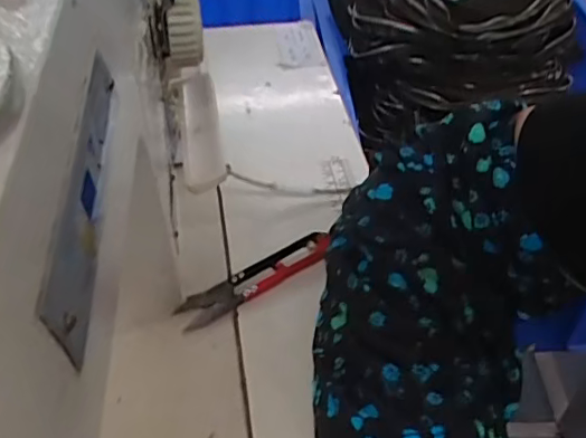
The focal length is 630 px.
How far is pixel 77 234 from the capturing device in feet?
0.504

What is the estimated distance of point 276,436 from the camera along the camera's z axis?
316 mm

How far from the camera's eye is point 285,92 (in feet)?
2.059

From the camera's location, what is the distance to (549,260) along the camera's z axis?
0.305m

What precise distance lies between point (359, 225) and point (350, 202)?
2.6 centimetres

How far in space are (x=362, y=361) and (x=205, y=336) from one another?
0.113 m

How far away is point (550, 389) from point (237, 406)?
76.1 cm

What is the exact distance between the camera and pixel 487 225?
0.298 m

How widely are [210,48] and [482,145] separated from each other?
0.389 m

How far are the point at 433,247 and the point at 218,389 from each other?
0.447ft

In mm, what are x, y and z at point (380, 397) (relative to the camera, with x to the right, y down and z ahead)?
(37, 75, 263)

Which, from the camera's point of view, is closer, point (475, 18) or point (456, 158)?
point (456, 158)

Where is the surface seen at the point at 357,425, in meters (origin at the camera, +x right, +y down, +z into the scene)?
(0.027, 0.086, 0.260)

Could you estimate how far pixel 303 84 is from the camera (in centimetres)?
60.5

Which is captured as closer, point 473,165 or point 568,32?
point 473,165

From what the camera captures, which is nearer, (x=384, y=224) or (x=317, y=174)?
(x=384, y=224)

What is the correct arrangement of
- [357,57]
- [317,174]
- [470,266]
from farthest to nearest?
1. [357,57]
2. [317,174]
3. [470,266]

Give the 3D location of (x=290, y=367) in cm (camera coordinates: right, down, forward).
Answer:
(-0.1, 7.9, 33.6)

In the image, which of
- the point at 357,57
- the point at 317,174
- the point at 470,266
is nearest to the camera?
the point at 470,266

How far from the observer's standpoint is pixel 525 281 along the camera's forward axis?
0.305 m

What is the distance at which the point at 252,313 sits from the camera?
364mm

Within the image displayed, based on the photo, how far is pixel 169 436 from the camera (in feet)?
1.042
